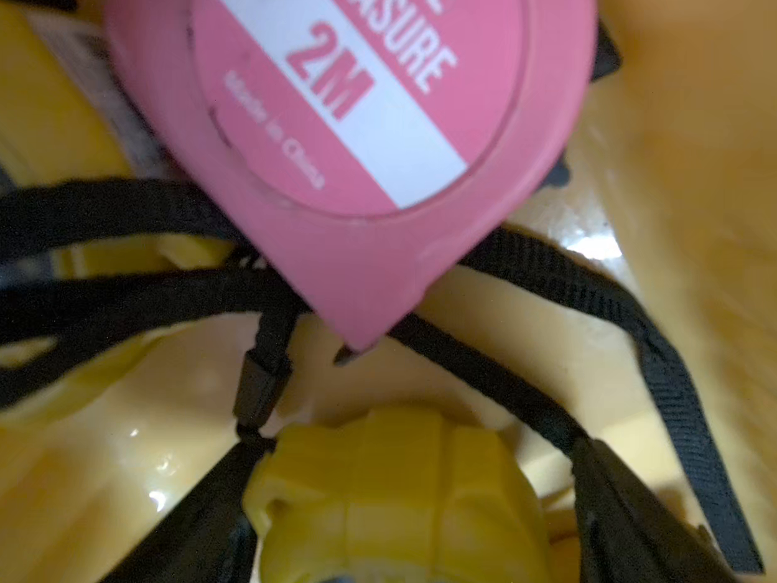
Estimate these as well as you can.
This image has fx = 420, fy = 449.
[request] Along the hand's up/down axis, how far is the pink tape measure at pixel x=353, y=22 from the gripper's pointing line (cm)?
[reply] up by 8.6
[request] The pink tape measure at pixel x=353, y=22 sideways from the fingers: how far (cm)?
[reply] left by 0.7
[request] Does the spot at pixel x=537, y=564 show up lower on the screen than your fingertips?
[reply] yes
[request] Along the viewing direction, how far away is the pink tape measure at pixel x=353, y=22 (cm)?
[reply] 4.9
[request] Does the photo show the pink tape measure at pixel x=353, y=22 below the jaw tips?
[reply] no
